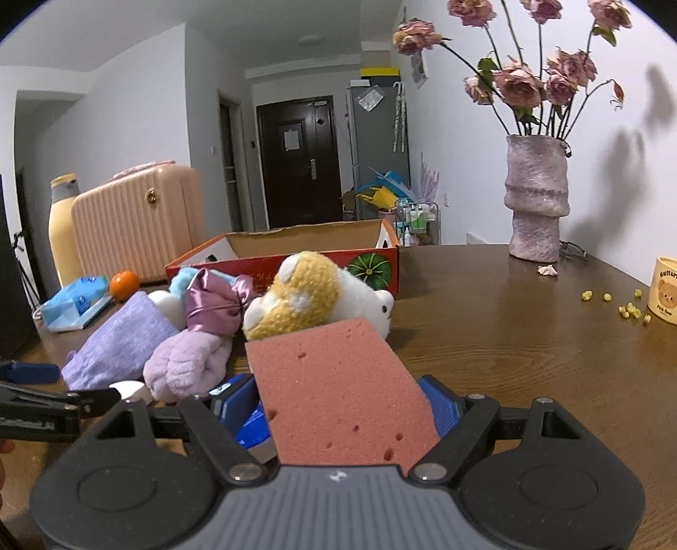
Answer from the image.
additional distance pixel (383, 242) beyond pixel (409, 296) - 4.4in.
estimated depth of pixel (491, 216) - 46.2in.
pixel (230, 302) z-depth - 11.7in.
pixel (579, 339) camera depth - 10.6in.
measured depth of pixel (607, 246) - 19.4in.
